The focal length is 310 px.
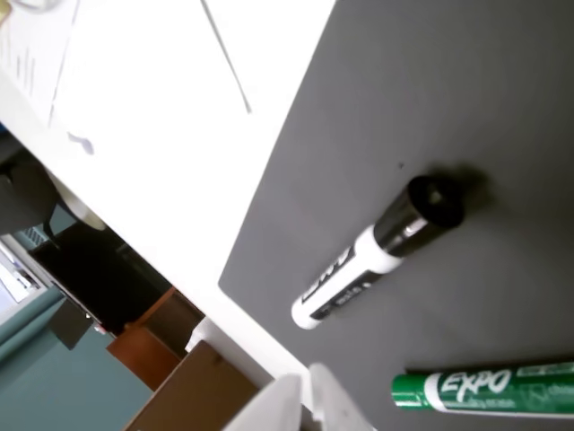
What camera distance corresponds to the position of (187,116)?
15.3cm

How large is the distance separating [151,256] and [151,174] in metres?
0.169

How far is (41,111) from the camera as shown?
0.916 ft

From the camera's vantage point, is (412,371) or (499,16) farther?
(412,371)

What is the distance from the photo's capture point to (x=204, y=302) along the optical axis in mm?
347

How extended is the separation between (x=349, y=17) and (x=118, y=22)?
0.115m

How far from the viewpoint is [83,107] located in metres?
0.219

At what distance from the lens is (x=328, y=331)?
0.671 feet

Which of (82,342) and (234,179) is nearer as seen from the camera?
(234,179)

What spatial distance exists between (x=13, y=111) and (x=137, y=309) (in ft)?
8.517

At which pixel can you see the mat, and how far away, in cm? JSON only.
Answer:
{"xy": [465, 108], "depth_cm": 7.9}

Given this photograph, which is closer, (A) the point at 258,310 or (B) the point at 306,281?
(B) the point at 306,281

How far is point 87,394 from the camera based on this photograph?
2.478m

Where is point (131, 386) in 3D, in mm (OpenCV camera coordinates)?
(-1268, 1371, 2584)

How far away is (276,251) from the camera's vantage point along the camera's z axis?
0.594 feet

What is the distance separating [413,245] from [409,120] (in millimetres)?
37

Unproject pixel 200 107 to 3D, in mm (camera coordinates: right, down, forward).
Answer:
(-39, -52, 143)

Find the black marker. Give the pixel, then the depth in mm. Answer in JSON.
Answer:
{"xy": [378, 251], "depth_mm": 105}

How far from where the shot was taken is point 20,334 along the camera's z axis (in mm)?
2704
